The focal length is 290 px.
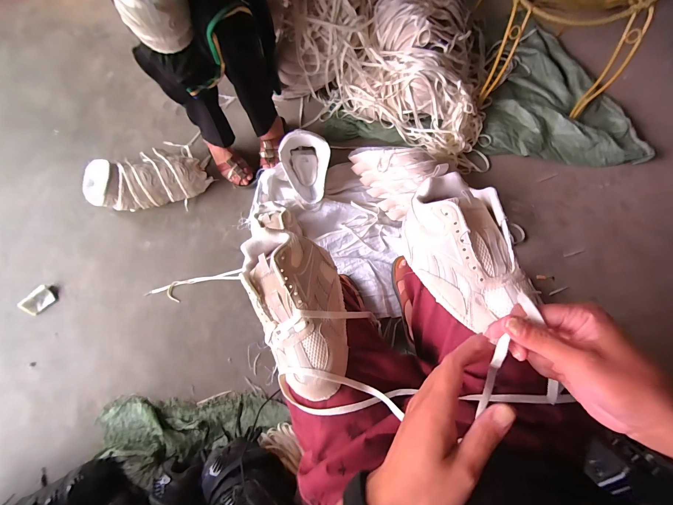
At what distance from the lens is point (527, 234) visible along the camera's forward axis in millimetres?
922

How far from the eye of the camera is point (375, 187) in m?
0.922

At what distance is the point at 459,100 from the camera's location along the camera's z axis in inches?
35.75

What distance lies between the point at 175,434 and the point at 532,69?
167.0 centimetres

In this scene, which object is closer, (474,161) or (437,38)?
(437,38)

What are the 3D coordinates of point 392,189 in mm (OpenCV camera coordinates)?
(174, -195, 891)

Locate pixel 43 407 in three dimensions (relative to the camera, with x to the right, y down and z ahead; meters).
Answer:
(-0.755, 0.399, 0.739)

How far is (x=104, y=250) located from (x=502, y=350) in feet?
3.681

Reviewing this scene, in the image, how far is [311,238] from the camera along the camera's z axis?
2.937 ft

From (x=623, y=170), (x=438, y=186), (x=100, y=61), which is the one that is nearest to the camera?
(x=438, y=186)

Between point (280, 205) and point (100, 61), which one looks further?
point (100, 61)

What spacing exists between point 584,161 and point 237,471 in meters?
1.401

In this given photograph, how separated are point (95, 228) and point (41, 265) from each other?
18.3 cm

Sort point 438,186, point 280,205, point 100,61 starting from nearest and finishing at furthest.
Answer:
point 438,186, point 280,205, point 100,61

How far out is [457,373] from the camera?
251 millimetres

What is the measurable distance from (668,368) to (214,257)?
1.360 meters

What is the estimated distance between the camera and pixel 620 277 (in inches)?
34.78

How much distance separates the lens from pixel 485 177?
3.208 feet

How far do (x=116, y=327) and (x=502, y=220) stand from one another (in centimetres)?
100.6

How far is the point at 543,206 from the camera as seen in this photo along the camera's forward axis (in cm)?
93.1

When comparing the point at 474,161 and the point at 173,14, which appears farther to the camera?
the point at 474,161

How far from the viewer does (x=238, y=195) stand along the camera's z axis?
983mm

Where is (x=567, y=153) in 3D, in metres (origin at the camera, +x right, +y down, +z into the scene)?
(0.807, -0.348, 1.003)
